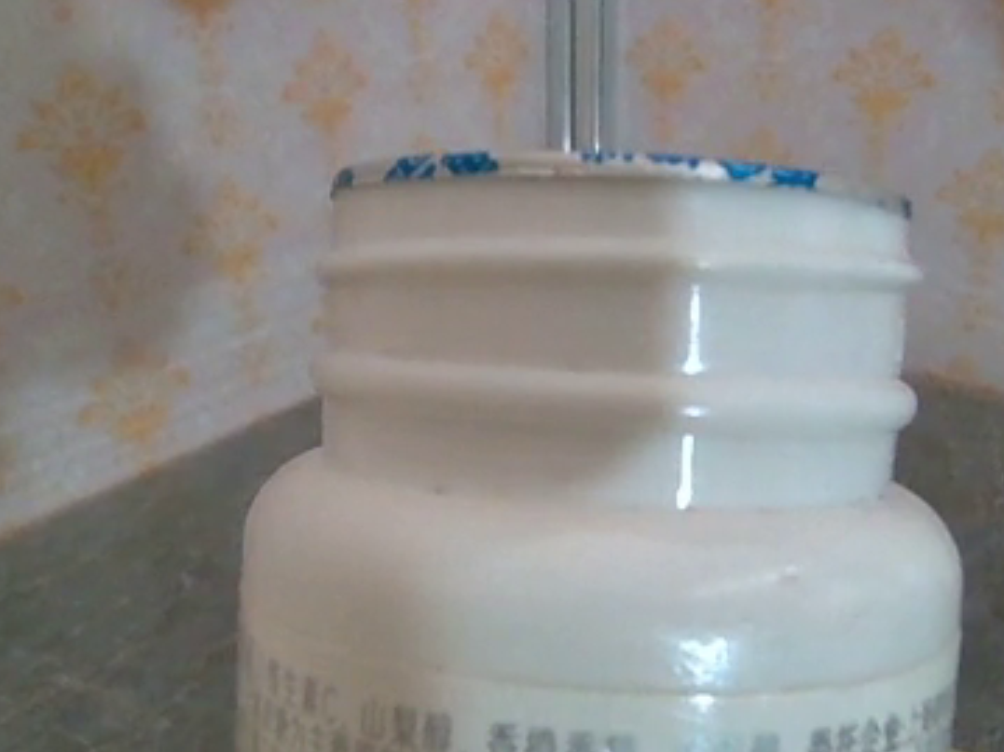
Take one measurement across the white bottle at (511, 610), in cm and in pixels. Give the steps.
Real size: about 4.2 cm
Opposite edges: (240, 607), (962, 615)
Apparent size = sqrt((962 - 240)^2 + (615 - 607)^2) = 722 px
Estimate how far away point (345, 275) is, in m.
0.06
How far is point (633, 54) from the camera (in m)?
0.71
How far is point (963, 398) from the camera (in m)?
0.60
